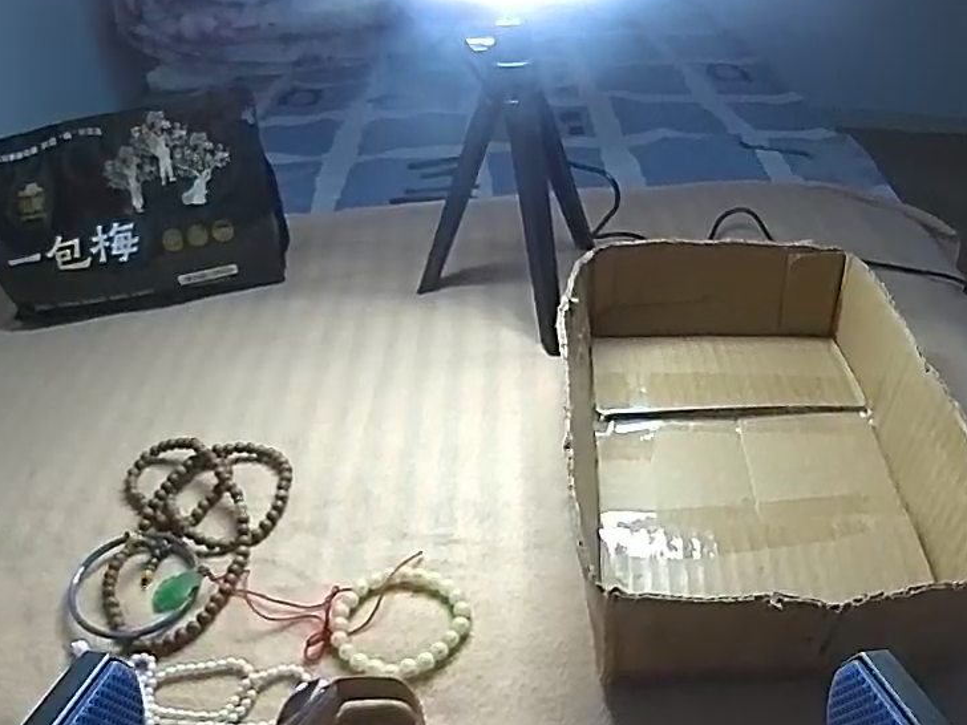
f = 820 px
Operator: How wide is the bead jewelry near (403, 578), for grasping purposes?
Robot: 0.06 metres
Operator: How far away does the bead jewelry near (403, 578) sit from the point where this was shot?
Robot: 0.36 metres
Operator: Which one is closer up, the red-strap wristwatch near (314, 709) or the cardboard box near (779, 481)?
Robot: the red-strap wristwatch
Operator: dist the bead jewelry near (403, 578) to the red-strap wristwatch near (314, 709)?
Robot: 0.08 metres
